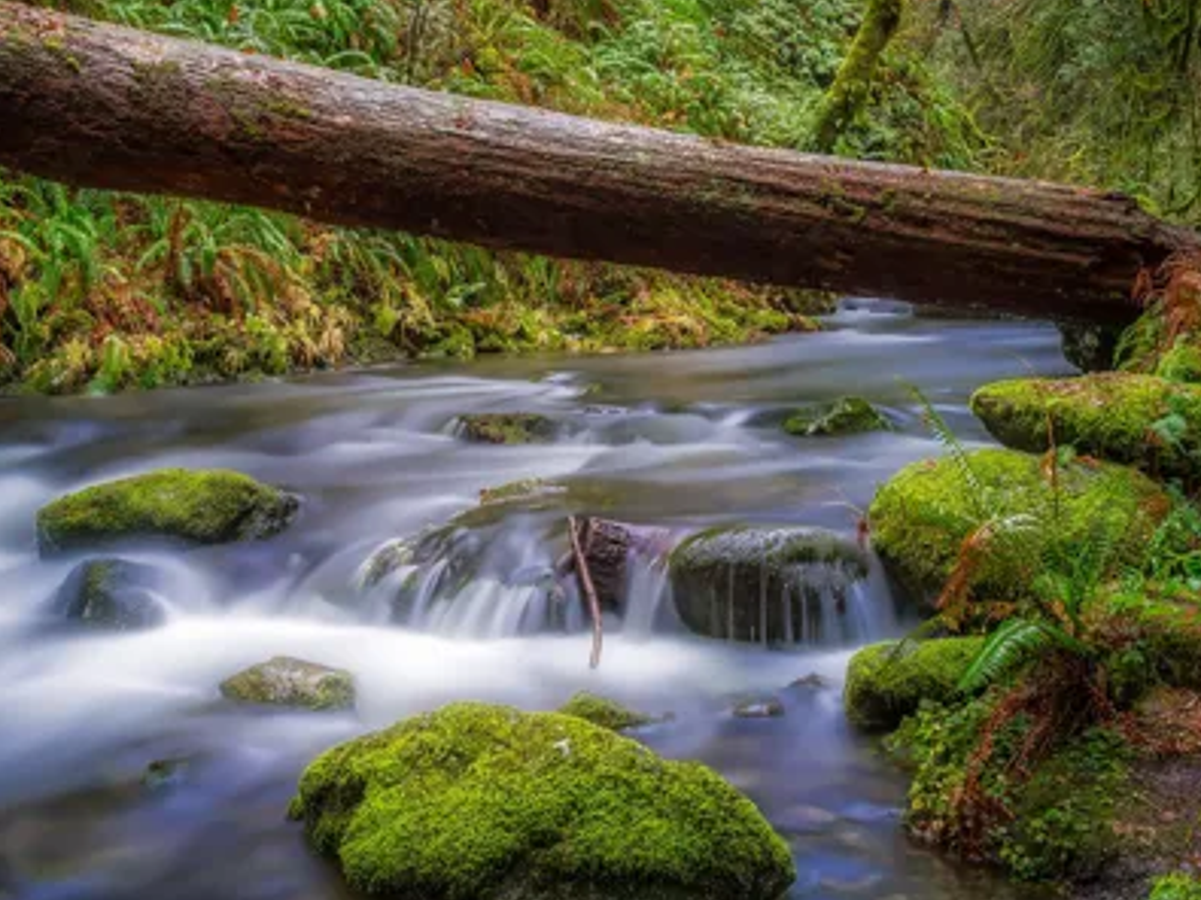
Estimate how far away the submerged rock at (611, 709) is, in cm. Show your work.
Edge pixels: (569, 699), (645, 725)
Real size ≈ 28.7 cm
Size in pixels = √((645 − 569)² + (725 − 699)²) = 80 px
Focal length ≈ 1360 px
Distance = focal length × real size ÷ size in pixels = 1360 × 28.7 ÷ 80 = 487.9 cm
